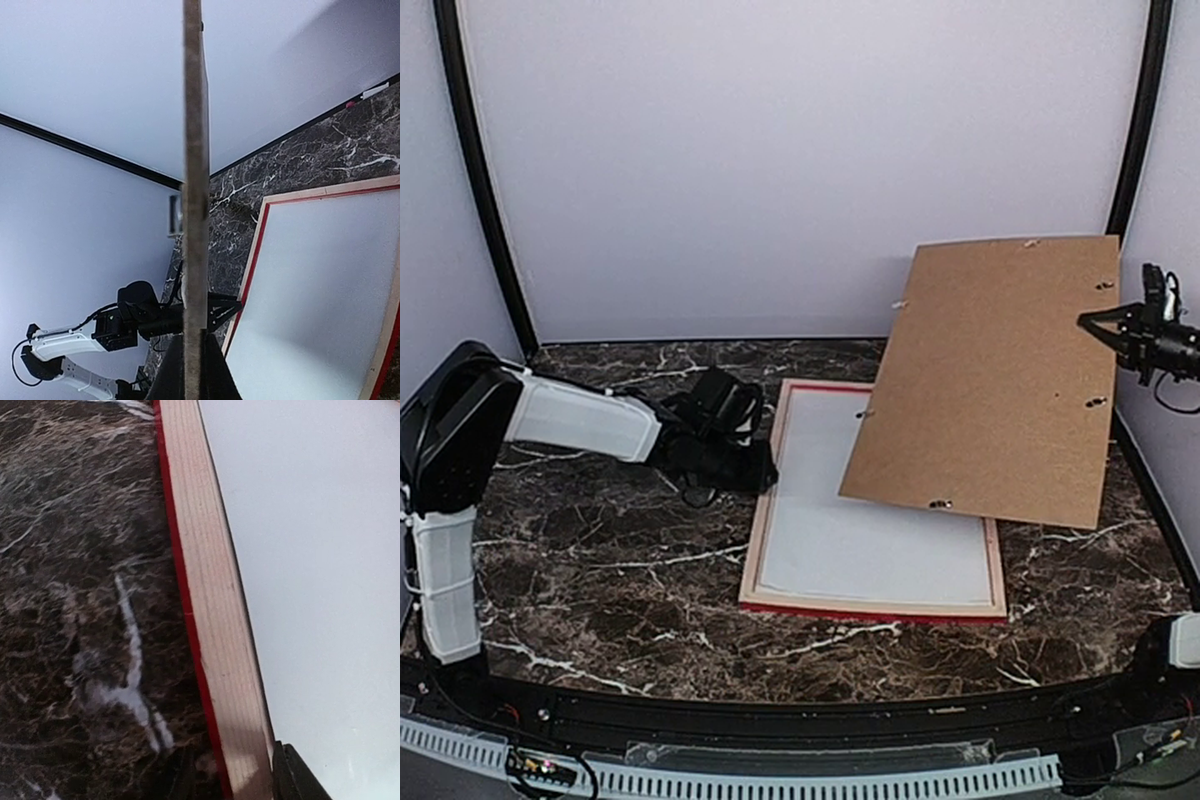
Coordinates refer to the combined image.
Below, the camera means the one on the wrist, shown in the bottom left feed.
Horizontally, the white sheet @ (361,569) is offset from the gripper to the right.
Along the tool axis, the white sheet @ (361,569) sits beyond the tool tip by 68 millimeters.
